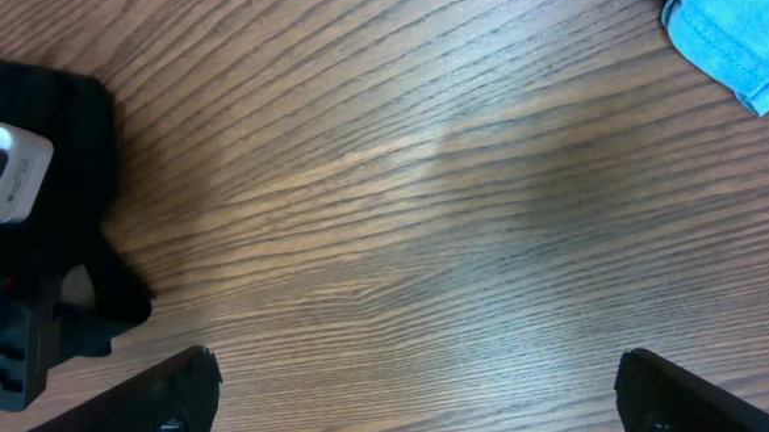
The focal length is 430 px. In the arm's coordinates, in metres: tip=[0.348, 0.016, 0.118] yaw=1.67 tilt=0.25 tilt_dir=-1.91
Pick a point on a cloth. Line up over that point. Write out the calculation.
Cloth: pixel (755, 30)
Where the gripper would land: (476, 205)
Offset right in the image ≈ 0.103 m
Offset up in the image ≈ 0.080 m
Image right, in the arm's axes = (cos(yaw), sin(yaw)) = (cos(1.67), sin(1.67)) = (-0.099, 0.995)
Image up, in the arm's axes = (-sin(yaw), cos(yaw)) = (-0.995, -0.099)
Move = offset right × image right + offset up × image up = 0.103 × (-0.099, 0.995) + 0.080 × (-0.995, -0.099) = (-0.090, 0.095) m
Target = tip + move = (0.348, 0.016) + (-0.090, 0.095) = (0.258, 0.111) m
Length of the move = √((-0.090)² + 0.095²) = 0.131 m
Lined up already (within 0.02 m)? 0.131 ≥ 0.02, so no
